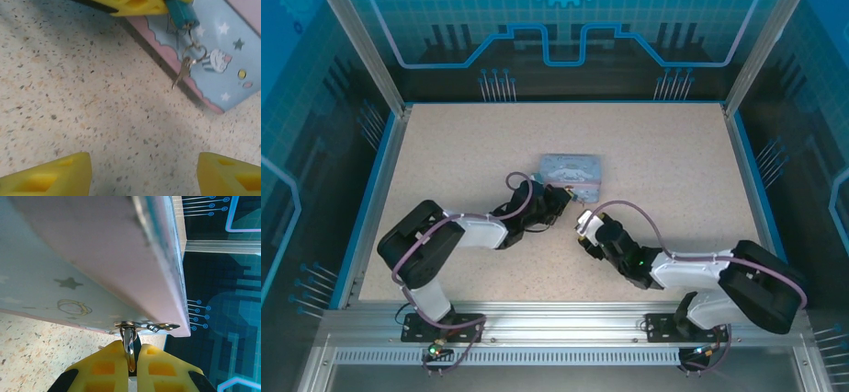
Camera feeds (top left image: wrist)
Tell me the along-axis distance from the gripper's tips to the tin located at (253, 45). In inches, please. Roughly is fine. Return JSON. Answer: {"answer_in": 2}
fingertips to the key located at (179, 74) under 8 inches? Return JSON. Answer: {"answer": true}
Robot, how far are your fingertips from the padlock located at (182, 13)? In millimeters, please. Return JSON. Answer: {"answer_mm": 79}
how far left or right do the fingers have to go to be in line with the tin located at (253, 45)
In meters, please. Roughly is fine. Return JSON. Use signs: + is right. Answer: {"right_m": 0.07}
